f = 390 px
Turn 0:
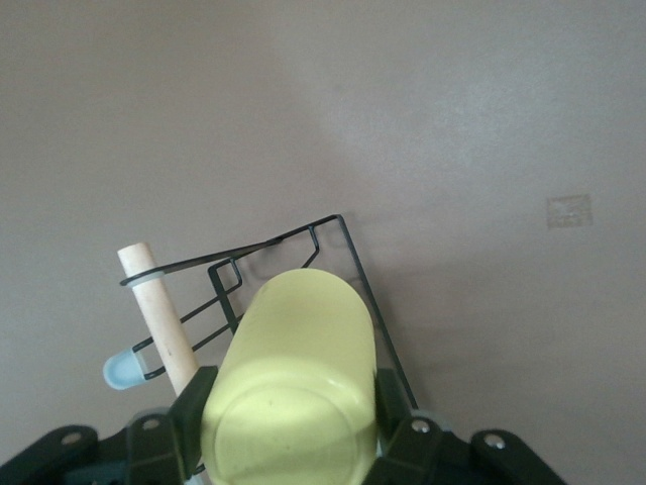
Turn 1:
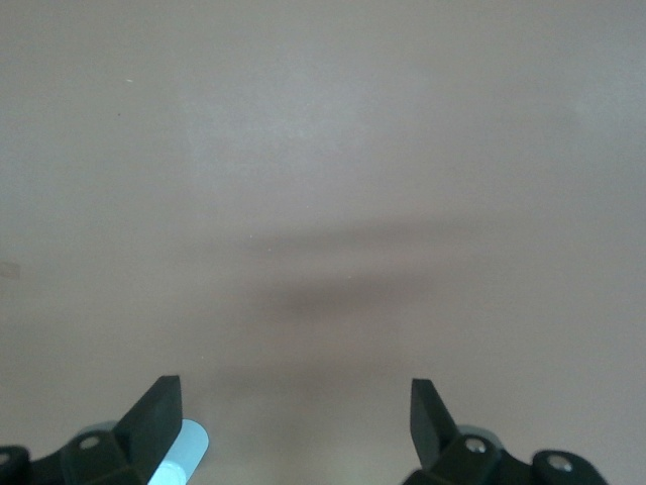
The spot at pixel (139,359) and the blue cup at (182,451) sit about 14.9 centimeters from each other.
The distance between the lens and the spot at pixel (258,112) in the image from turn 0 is 34.4 centimeters.
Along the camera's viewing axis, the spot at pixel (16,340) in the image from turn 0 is 44.0 centimeters out.
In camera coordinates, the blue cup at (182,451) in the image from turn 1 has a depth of 55.7 centimeters.
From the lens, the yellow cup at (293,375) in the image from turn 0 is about 11.8 centimeters away.
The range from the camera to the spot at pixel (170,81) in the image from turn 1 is 52.1 centimeters.
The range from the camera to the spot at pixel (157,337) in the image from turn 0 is 17.8 centimeters.
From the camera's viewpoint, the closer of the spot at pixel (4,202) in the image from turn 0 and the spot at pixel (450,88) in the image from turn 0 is the spot at pixel (450,88) in the image from turn 0.
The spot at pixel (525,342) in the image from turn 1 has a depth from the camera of 60.5 centimeters.
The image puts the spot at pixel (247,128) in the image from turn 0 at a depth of 34.8 centimeters.
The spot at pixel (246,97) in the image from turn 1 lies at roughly 52.7 centimeters from the camera.
